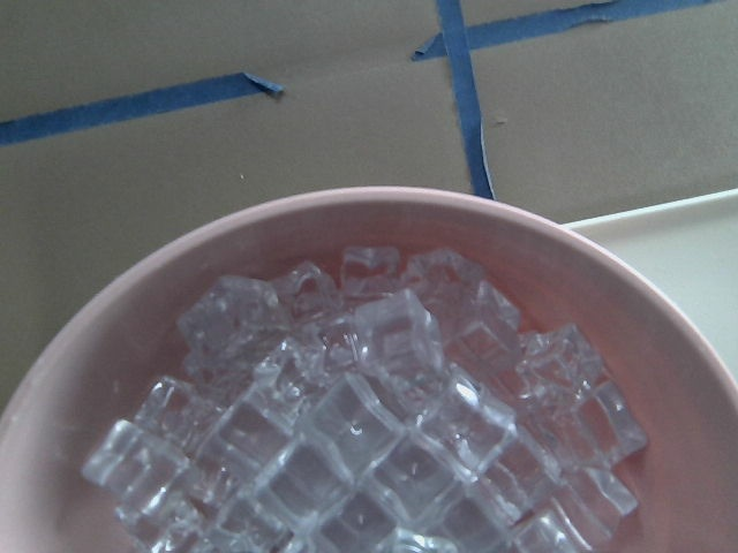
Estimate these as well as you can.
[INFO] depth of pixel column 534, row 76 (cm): 23
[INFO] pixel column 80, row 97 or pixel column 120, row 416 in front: pixel column 120, row 416
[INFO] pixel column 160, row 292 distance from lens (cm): 14
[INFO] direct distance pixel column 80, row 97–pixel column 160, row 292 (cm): 14
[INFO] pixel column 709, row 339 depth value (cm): 23
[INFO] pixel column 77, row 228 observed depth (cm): 22
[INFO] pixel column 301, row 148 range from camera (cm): 23
